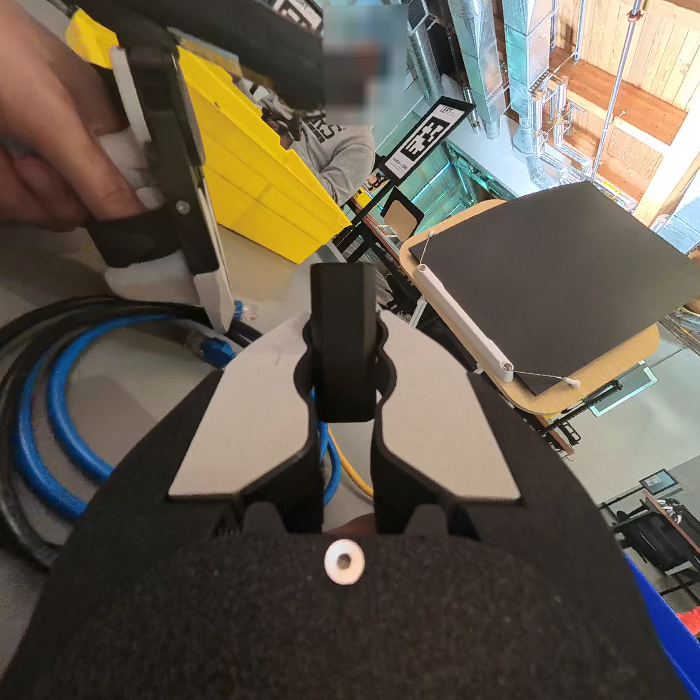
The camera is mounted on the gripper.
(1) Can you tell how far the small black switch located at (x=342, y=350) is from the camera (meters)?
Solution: 0.102m
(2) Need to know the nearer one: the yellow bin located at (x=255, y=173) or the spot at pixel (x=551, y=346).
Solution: the yellow bin located at (x=255, y=173)
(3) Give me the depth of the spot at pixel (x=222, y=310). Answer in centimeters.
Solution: 19.6cm
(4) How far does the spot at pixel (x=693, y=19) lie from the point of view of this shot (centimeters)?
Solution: 216.9cm
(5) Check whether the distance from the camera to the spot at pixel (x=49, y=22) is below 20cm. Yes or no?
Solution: no
